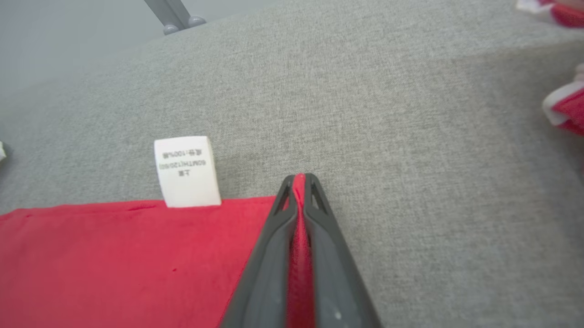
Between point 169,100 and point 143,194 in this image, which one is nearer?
point 143,194

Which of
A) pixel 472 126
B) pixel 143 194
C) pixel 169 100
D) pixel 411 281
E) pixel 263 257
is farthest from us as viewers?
pixel 169 100

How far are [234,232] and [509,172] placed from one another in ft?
0.405

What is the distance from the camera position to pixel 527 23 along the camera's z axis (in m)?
0.126

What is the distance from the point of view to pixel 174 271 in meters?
0.101

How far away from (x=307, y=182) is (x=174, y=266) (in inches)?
2.87

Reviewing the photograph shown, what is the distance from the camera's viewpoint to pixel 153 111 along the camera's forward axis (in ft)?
0.537

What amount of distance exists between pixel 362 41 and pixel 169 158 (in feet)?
0.454

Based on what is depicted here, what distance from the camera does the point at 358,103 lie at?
126 millimetres

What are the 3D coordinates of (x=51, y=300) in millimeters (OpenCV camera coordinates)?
(-126, 71, 108)

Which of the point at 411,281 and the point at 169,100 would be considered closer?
the point at 411,281

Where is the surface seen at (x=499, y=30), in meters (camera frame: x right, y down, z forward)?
(0.125, -0.080, 0.128)

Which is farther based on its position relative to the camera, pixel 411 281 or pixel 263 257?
pixel 411 281

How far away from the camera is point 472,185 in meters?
0.094

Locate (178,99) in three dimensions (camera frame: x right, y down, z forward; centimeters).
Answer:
(-8.4, -4.7, 16.3)

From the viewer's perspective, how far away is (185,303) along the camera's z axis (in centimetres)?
9.4

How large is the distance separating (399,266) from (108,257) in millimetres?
139

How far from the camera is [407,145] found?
0.108m

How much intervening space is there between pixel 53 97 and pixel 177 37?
14.8 centimetres

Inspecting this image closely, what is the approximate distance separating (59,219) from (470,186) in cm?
22.3

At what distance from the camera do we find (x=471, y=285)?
8.0cm

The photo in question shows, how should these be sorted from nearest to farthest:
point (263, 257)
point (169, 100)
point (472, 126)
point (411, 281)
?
point (263, 257), point (411, 281), point (472, 126), point (169, 100)

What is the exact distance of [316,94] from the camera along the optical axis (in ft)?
0.444
